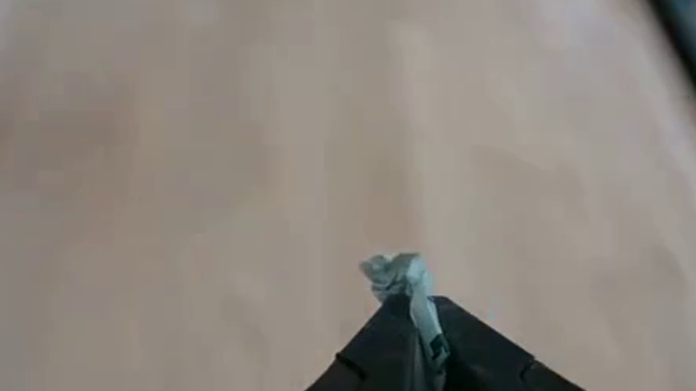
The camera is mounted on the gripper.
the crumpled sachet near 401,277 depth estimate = 11 cm
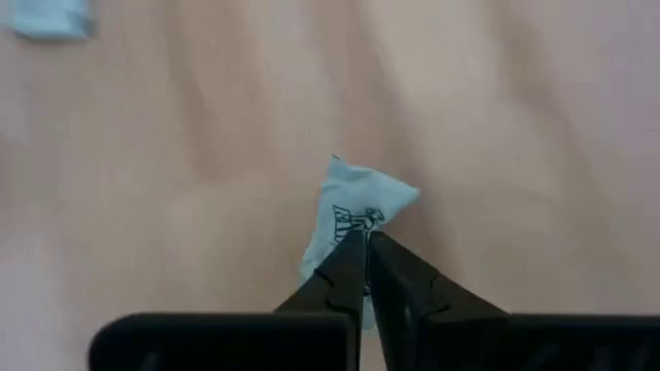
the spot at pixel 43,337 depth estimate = 13 cm
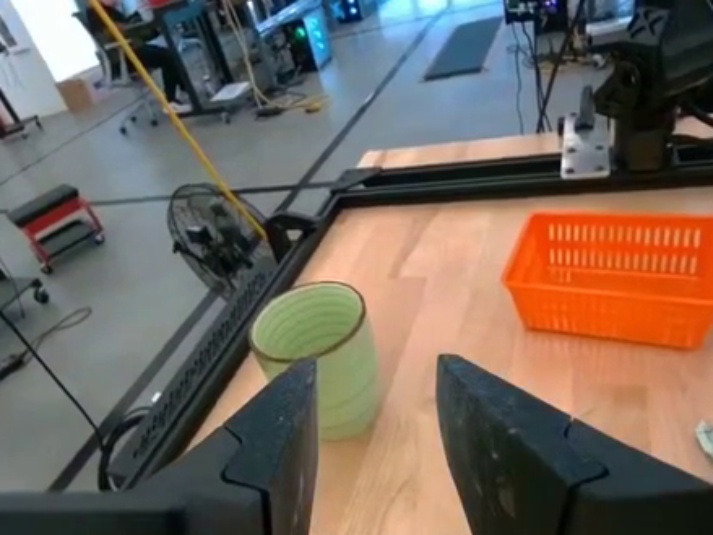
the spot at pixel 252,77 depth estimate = 505 cm
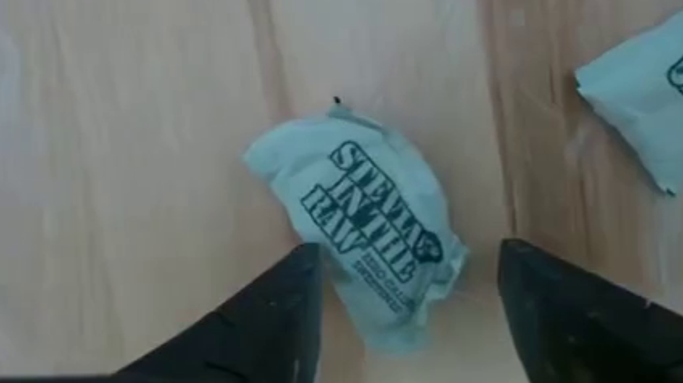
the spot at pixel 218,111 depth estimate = 11 cm
